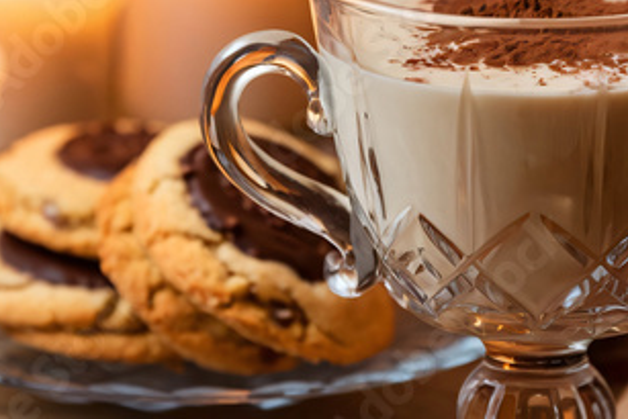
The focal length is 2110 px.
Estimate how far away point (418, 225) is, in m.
0.388
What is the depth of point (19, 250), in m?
0.477
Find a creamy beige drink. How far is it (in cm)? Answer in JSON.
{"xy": [539, 135], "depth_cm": 36.9}
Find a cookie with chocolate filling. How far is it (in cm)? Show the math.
Position in the image: (250, 250)
Edge pixels: (144, 154), (367, 356)
Size in the image = √((367 - 144)² + (356 - 154)²) = 301 px
Real size ≈ 6.4 cm
Depth = focal length × real size / size in the image = 2110 × 6.4 / 301 = 44.9 cm
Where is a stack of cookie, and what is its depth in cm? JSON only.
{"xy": [156, 256], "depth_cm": 44.4}
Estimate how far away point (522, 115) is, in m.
0.368
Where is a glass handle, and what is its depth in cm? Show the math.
Position in the image: (273, 172)
Edge pixels: (230, 43), (352, 295)
Size in the image = √((352 - 230)² + (295 - 43)²) = 280 px
Real size ≈ 5.4 cm
Depth = focal length × real size / size in the image = 2110 × 5.4 / 280 = 40.7 cm
